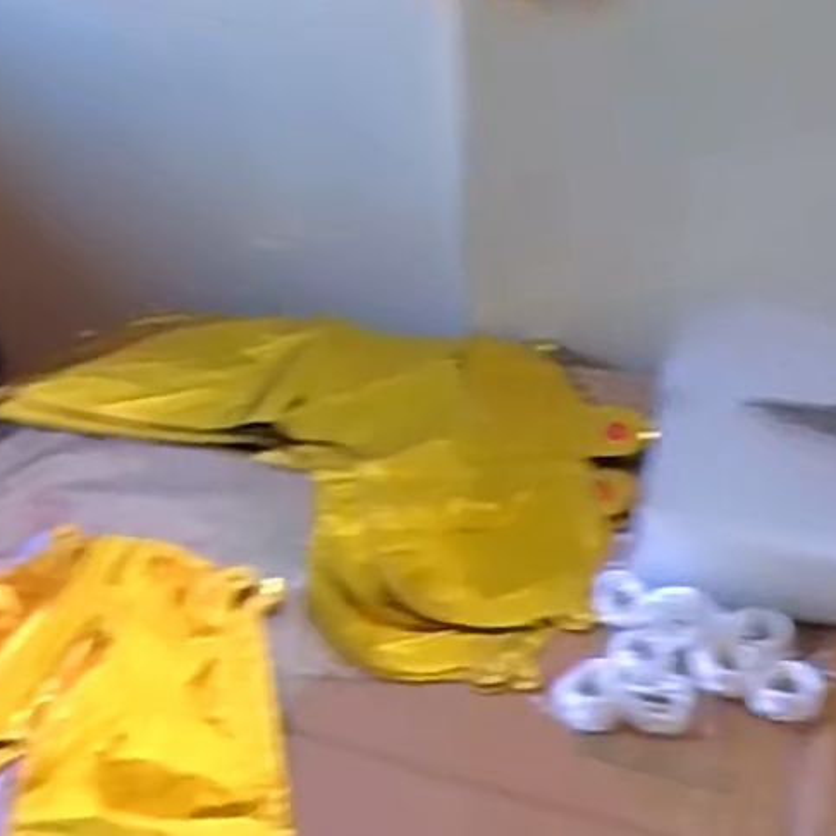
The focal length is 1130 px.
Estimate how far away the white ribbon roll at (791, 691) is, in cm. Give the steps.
Endpoints: (745, 692), (827, 692)
Actual size ≈ 3.5 cm
Size in the image = 827 − 745 = 82 px
Depth = focal length × actual size ÷ size in the image = 1130 × 3.5 ÷ 82 = 48.2 cm
